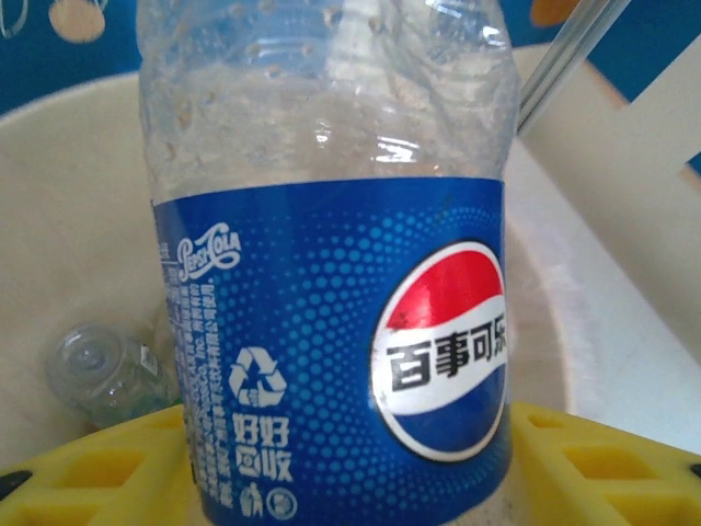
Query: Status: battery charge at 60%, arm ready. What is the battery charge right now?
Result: The battery charge is at 60%.
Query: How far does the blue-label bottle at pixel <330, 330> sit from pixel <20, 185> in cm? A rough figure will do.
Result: 20
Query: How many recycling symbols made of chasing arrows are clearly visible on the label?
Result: There is one chasing-arrows recycling symbol.
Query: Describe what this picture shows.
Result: A yellow gripper is holding a clear plastic Pepsi bottle with a blue label, and another clear container lies behind it on a pale surface.
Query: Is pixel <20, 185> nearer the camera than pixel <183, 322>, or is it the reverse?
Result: pixel <183, 322>
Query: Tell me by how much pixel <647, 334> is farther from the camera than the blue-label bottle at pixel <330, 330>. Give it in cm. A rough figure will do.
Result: 52
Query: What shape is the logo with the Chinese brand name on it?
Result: Round, like a circle
